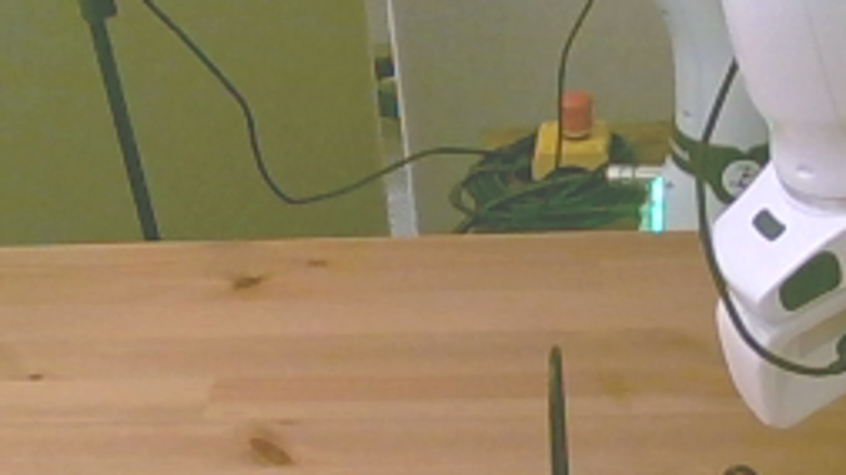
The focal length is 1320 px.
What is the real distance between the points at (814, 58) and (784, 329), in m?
0.14
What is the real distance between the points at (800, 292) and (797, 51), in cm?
11.7
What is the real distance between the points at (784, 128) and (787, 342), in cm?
11.1
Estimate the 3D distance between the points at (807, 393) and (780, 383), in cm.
2.1
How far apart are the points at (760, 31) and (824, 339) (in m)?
0.17
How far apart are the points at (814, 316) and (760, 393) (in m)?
0.05
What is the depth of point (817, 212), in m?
0.59
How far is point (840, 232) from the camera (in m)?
0.59
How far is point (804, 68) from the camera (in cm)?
53.6
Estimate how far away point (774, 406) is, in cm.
64.7
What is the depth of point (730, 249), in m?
0.62
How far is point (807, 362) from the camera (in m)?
0.64
